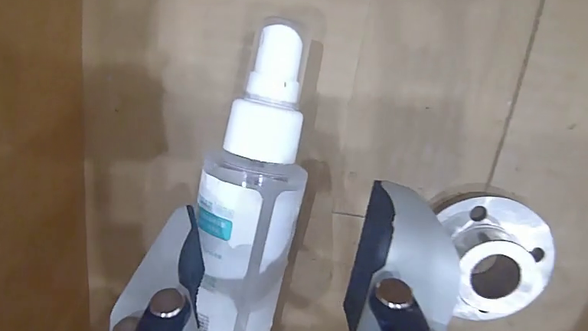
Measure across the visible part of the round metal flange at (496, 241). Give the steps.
Physical size ~ 4.9 cm
Opposite edges: (489, 195), (509, 315)
Apparent size = sqrt((509 - 489)**2 + (315 - 195)**2) = 122 px
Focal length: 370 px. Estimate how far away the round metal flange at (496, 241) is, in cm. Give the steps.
Distance = focal length * physical size / apparent size = 370 * 4.9 / 122 = 14.9 cm
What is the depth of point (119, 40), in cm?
14.7
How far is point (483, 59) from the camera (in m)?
0.13
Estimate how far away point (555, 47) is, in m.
0.13
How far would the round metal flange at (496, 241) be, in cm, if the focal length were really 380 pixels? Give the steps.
Distance = focal length * physical size / apparent size = 380 * 4.9 / 122 = 15.3 cm
